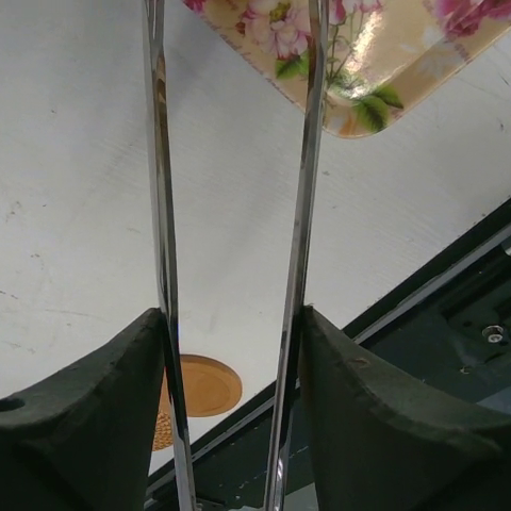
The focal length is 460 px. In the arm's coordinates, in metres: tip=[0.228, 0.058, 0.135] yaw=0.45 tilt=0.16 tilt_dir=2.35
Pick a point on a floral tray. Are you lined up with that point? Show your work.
Floral tray: pixel (401, 42)
Where the gripper would land: (245, 140)
Gap right in the picture ≈ 0.068 m
Gap up in the picture ≈ 0.051 m
Picture right, in the arm's axes = (cos(yaw), sin(yaw)) = (cos(0.45), sin(0.45)) = (0.900, 0.435)
Picture up, in the arm's axes = (-sin(yaw), cos(yaw)) = (-0.435, 0.900)
Move = gap right * picture right + gap up * picture up = 0.068 * (0.900, 0.435) + 0.051 * (-0.435, 0.900) = (0.039, 0.075) m
Goal = tip + move = (0.228, 0.058) + (0.039, 0.075) = (0.267, 0.133) m
Distance to move = sqrt(0.039^2 + 0.075^2) = 0.085 m
Lined up (within 0.02 m)? 0.085 >= 0.02, so no
